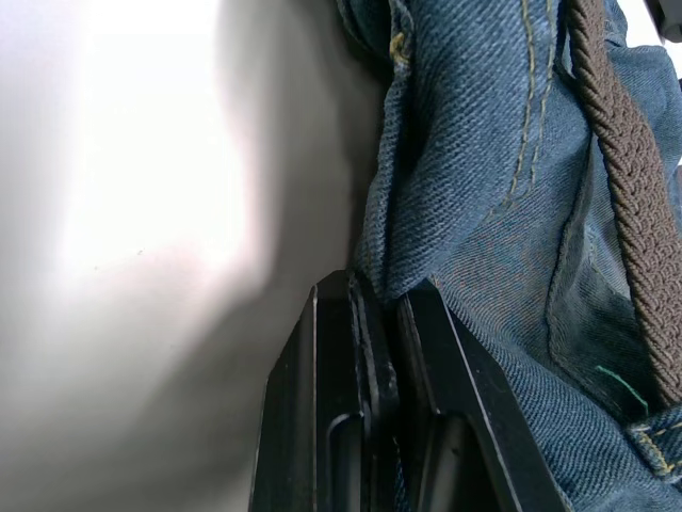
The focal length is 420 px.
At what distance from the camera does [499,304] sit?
11.2cm

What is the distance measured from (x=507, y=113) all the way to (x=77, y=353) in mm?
82

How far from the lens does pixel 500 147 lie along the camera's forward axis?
2.80 inches

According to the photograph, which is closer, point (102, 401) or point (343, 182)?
point (102, 401)

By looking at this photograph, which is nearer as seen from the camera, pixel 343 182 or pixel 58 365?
pixel 58 365

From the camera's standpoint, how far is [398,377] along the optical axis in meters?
0.067

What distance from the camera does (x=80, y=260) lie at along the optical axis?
7.0cm

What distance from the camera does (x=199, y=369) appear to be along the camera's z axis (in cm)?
8.0

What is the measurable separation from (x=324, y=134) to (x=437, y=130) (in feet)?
0.127

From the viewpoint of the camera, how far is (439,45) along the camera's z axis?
6.5cm

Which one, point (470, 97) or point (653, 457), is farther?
point (653, 457)

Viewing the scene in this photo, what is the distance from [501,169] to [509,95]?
0.49 inches

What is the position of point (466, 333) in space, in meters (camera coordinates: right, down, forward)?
(0.020, 0.013, 0.068)

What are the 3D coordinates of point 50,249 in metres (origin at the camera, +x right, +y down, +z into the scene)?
(-0.047, -0.001, 0.067)

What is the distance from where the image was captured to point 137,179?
7.5 cm

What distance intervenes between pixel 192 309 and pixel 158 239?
0.015m

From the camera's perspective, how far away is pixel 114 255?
73mm

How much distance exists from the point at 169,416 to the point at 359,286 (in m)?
0.043

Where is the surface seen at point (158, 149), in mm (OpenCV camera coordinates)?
(-34, -19, 78)

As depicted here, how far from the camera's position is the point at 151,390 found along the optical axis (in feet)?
0.246

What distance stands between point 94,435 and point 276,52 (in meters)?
0.084
